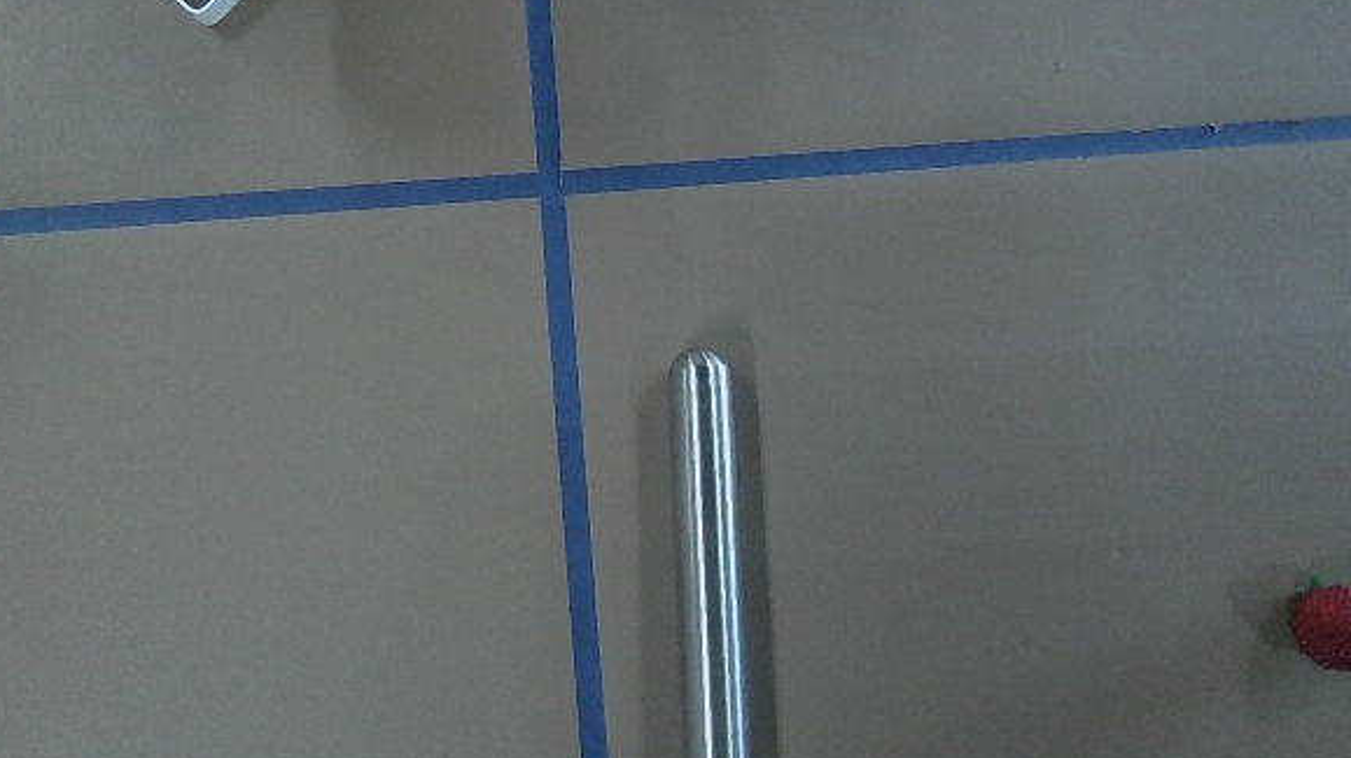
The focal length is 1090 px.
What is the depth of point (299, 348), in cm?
41.6
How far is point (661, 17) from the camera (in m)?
0.433
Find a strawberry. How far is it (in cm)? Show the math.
Location: (1321, 607)
Opposite edges: (1320, 584), (1320, 663)
Size in pixels = 663 - 584 = 79 px
Physical size ≈ 2.9 cm
Depth = focal length · physical size / size in pixels = 1090 · 2.9 / 79 = 40.0 cm
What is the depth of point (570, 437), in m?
0.415
